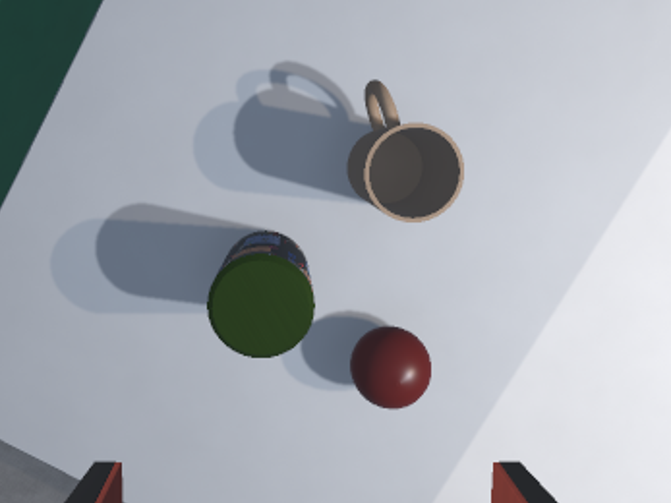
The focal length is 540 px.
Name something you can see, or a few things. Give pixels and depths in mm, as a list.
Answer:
- mug [405,163]: 467 mm
- can [262,296]: 368 mm
- ball [391,366]: 436 mm

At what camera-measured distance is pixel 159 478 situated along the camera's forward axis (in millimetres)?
505

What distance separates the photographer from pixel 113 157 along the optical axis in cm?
44.6

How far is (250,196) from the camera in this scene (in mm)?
463

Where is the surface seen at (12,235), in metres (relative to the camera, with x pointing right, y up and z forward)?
(-0.282, 0.014, 0.450)

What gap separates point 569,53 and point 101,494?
1.549ft

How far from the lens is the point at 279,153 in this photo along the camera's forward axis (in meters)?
0.459

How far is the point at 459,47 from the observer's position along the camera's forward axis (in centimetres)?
45.6

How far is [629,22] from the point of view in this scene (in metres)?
0.466

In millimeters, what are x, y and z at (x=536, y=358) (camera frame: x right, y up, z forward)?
(177, -94, 516)

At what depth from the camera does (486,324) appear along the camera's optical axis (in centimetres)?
50.5

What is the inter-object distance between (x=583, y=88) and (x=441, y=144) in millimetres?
171

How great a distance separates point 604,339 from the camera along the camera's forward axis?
1.699ft
